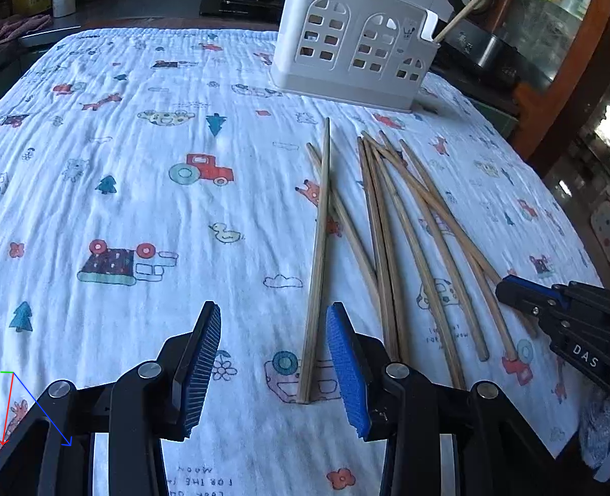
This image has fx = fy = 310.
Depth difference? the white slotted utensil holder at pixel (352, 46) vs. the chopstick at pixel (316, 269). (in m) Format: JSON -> {"value_m": 0.101}
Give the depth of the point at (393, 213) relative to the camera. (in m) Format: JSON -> {"value_m": 0.236}
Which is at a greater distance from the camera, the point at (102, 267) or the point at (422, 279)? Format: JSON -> {"value": "point at (422, 279)"}
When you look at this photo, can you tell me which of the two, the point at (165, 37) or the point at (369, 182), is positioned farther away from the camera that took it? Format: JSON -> {"value": "point at (165, 37)"}
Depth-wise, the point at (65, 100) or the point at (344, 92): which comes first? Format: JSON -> {"value": "point at (65, 100)"}
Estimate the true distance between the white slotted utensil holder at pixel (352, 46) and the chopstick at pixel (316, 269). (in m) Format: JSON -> {"value_m": 0.253}
